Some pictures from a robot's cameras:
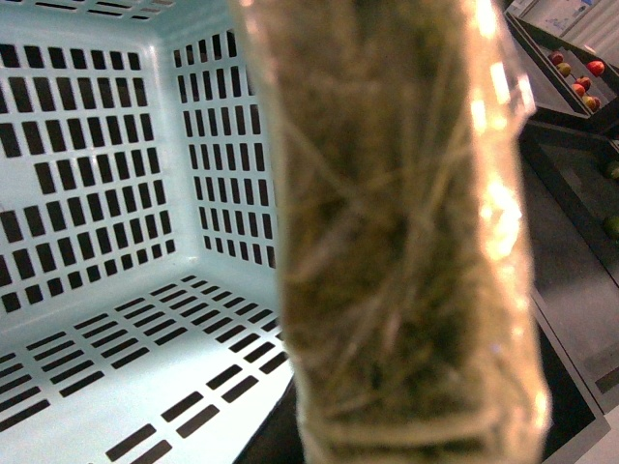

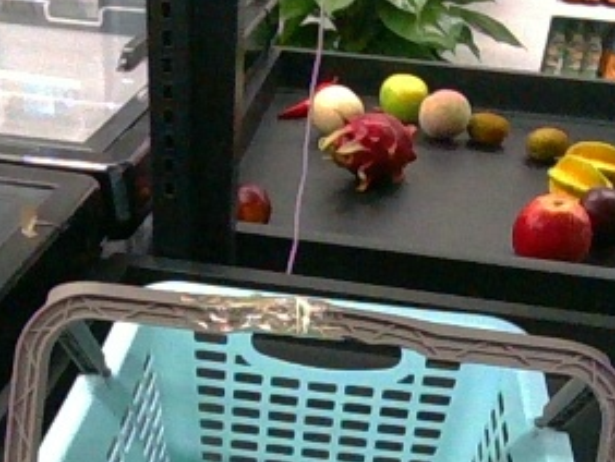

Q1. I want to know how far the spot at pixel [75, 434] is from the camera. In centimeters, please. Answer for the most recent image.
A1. Depth: 46.2 centimetres.

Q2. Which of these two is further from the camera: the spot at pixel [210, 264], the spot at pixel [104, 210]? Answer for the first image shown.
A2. The spot at pixel [210, 264] is further.

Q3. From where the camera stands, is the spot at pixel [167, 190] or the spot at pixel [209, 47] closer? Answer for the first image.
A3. The closer one is the spot at pixel [209, 47].

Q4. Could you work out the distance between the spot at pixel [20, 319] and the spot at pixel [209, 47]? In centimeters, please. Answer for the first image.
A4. About 23.0 centimetres, straight-line.

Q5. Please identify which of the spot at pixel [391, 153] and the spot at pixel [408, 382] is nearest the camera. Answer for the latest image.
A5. The spot at pixel [408, 382] sits closer.

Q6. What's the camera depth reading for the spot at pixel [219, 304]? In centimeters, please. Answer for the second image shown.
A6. Depth: 39.4 centimetres.

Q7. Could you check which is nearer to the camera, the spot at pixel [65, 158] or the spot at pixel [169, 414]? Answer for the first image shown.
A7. Pretty sure it's the spot at pixel [169, 414].

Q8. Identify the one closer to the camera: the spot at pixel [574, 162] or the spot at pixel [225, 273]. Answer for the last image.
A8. Going with the spot at pixel [225, 273].

